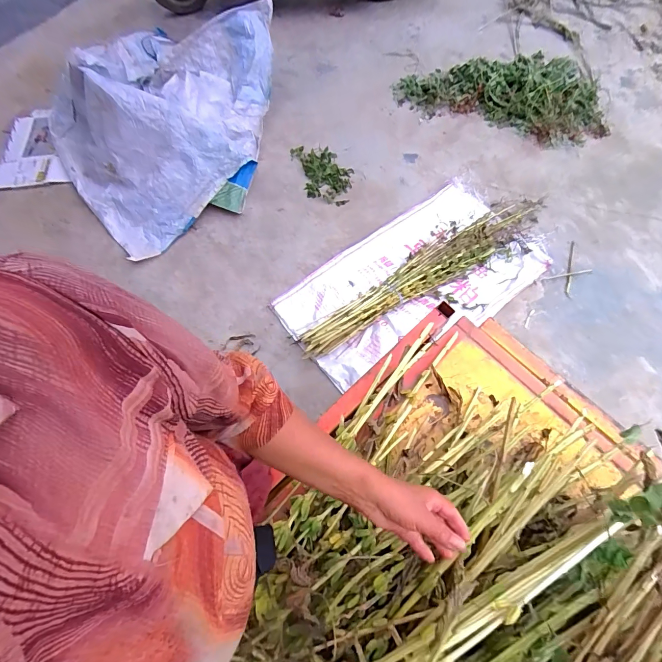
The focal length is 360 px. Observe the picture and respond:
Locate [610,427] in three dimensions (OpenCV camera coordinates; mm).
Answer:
(576, 198, 742)

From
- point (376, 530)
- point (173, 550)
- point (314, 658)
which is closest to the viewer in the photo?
point (173, 550)

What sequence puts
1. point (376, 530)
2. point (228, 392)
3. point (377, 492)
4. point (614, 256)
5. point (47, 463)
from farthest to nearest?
point (614, 256)
point (376, 530)
point (377, 492)
point (228, 392)
point (47, 463)

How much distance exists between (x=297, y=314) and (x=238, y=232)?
0.495 metres

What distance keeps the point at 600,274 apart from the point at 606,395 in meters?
0.498

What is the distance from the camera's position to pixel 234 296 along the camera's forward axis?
1.544m

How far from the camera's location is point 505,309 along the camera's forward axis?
1419 millimetres

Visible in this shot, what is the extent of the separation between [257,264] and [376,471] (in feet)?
4.179

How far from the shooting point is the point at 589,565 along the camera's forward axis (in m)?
0.420

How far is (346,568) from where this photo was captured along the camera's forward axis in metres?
0.552

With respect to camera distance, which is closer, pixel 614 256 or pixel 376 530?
pixel 376 530

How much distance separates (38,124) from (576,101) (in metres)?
2.879

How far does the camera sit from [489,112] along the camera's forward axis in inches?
72.46

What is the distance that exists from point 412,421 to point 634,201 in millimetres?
1654

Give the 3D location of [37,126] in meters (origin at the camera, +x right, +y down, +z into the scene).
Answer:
(-1.651, -1.151, 2.029)

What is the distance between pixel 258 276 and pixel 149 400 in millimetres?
1353

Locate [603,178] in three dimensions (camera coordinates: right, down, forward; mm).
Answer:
(1273, -712, 1685)

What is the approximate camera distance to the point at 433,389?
76.6cm

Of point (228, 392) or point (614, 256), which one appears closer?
point (228, 392)

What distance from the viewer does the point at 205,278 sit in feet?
5.185

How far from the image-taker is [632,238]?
149.6 centimetres

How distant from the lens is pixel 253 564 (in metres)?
0.302

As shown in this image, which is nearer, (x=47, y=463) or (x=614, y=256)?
(x=47, y=463)
